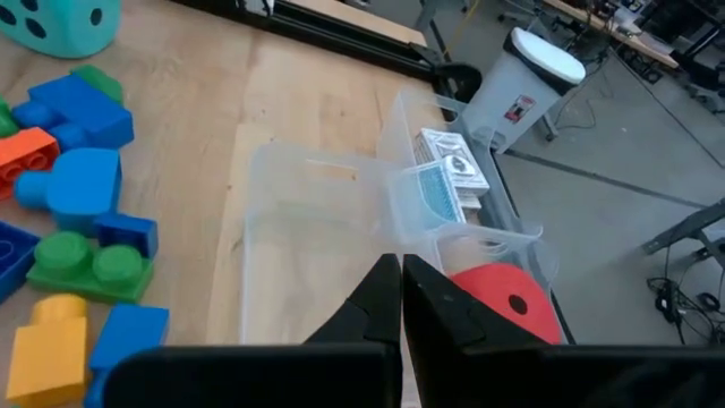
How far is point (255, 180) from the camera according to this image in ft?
1.205

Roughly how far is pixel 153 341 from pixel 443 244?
23.9cm

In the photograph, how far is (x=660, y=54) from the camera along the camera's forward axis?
223.6 centimetres

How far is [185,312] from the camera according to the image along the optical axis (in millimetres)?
271

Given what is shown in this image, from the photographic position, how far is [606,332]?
1742 millimetres

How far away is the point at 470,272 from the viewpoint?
30.2 centimetres

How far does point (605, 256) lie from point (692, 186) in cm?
203.8

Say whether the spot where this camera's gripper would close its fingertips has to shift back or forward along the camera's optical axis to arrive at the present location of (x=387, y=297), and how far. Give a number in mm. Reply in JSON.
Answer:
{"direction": "back", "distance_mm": 34}

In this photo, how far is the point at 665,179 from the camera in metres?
3.155

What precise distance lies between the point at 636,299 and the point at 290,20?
228.1 cm

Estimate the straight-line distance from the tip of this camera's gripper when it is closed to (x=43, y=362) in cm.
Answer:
22.0

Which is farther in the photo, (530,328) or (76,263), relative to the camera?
(530,328)

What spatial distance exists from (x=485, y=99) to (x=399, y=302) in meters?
2.265

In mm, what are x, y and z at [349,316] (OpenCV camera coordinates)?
(-3, 20, 67)

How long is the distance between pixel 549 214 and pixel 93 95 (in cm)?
229.2

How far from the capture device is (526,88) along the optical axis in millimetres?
1954

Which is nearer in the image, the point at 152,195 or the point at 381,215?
the point at 152,195

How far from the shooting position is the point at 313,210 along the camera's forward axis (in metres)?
0.374

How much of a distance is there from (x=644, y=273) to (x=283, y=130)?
251.7 cm

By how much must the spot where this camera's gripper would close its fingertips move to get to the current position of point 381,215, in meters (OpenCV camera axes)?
(0.005, -0.008, 0.295)

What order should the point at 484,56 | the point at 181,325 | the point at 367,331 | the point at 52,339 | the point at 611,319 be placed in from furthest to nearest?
the point at 484,56
the point at 611,319
the point at 181,325
the point at 52,339
the point at 367,331

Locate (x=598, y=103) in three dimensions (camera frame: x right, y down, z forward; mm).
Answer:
(2345, -1037, 3670)

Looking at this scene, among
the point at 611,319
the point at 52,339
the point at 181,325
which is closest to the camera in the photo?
the point at 52,339

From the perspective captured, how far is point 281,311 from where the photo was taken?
0.984ft

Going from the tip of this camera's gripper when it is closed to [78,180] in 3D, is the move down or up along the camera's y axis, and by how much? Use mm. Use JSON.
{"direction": "up", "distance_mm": 37}

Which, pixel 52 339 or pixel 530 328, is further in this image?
pixel 530 328

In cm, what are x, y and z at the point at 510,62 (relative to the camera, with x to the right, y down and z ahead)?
(76.7, -76.5, 194.4)
